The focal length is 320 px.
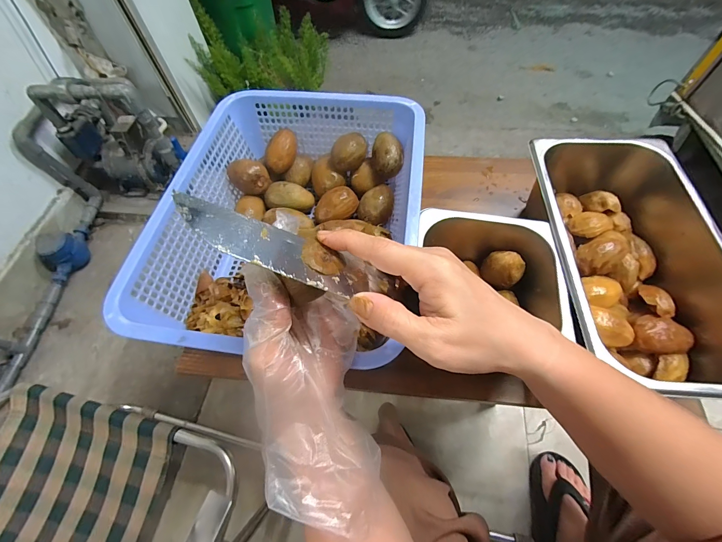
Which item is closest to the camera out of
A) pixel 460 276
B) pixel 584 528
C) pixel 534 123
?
pixel 460 276

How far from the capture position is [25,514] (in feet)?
1.60

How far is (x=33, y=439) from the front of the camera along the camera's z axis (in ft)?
1.67

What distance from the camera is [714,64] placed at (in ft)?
3.31

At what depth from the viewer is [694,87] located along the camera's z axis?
1.08 metres

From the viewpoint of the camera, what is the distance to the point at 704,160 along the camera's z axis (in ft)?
3.38

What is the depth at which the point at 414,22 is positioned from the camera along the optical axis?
7.171ft

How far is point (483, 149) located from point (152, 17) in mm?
1245

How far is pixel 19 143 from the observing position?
88.1 centimetres

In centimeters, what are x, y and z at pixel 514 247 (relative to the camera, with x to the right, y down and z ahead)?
(18.6, -2.8, 38.2)

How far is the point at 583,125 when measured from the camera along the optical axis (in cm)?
165.3

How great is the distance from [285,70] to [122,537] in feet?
4.59

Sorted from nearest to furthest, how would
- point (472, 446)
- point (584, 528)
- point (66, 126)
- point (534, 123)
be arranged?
point (584, 528)
point (472, 446)
point (66, 126)
point (534, 123)

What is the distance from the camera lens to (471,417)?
774 millimetres

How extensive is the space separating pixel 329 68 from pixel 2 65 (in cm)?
158.9

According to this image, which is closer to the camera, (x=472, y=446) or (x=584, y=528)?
(x=584, y=528)

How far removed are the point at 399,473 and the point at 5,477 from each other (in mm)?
630

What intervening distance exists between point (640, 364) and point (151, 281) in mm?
553

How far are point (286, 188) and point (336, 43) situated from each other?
7.512ft

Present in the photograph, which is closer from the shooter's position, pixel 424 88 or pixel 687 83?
pixel 687 83

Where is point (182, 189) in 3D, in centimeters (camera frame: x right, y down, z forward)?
(-21.8, -9.9, 38.5)

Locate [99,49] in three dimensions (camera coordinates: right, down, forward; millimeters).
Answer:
(-858, -728, 1038)

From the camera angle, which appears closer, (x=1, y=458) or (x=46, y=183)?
(x=1, y=458)
